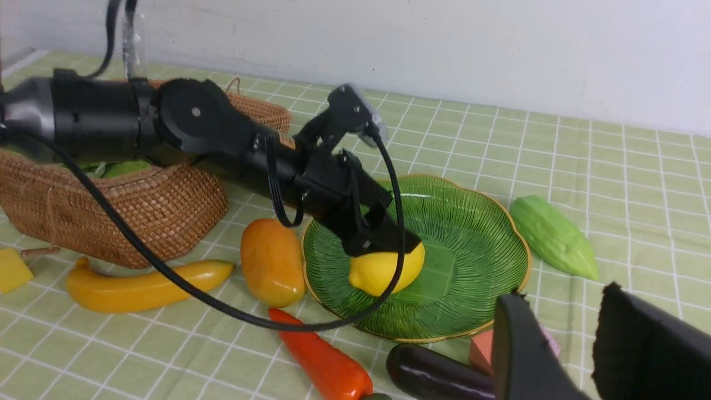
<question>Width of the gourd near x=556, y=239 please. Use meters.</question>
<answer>0.053 meters wide.</answer>
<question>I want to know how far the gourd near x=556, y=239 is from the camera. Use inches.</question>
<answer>22.2 inches.</answer>
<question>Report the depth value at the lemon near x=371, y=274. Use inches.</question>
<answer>That's 19.5 inches.</answer>
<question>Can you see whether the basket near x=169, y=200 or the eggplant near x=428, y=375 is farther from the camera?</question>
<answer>That's the basket.</answer>
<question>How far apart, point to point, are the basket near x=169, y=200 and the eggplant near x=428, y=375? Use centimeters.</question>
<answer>Roughly 32.9 centimeters.</answer>
